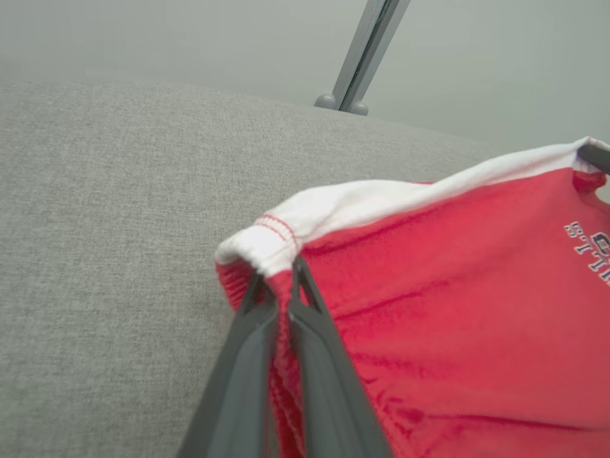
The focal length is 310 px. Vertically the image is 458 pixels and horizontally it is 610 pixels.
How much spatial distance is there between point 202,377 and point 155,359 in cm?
1.9

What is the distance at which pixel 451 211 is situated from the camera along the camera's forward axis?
0.18 m

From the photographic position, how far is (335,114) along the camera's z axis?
31.8 centimetres

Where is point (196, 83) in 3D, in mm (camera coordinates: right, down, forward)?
(-199, -265, 568)

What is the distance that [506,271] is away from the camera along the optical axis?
0.18 m

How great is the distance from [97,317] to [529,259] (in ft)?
0.74

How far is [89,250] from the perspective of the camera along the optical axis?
0.440 feet

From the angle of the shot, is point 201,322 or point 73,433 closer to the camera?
point 73,433

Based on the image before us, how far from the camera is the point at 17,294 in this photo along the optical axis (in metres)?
0.11

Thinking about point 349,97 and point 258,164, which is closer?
point 258,164

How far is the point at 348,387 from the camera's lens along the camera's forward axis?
0.06 metres

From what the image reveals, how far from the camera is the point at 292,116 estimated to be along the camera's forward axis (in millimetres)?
284

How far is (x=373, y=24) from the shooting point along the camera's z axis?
55.1 cm

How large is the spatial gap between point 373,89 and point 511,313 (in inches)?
22.57

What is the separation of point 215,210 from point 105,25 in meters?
0.51

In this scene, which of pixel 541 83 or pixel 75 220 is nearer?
pixel 75 220

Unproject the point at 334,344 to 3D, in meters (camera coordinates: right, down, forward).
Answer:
(0.007, 0.026, 0.069)

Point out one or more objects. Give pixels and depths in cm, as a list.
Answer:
- garment (487, 306): 16.1 cm
